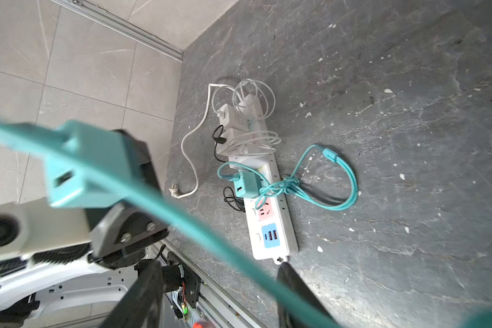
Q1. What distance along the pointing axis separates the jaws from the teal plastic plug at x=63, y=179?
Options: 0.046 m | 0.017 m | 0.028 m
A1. 0.028 m

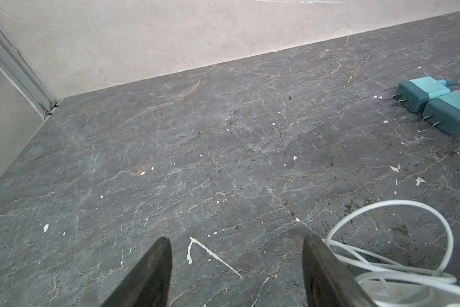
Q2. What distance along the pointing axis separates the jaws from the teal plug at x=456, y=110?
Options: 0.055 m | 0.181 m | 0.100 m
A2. 0.181 m

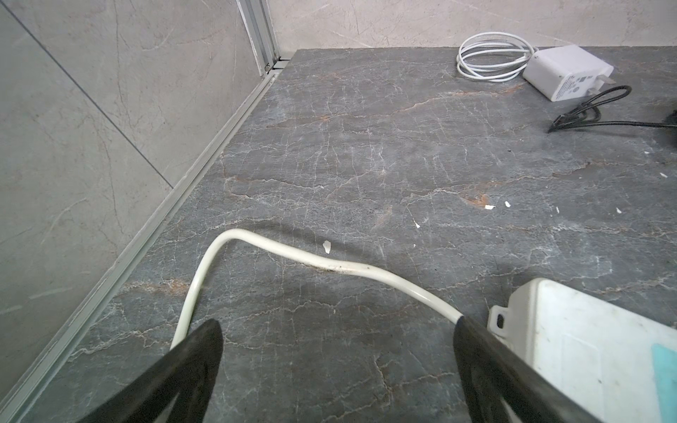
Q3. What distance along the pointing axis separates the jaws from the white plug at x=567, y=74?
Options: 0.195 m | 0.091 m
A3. 0.195 m

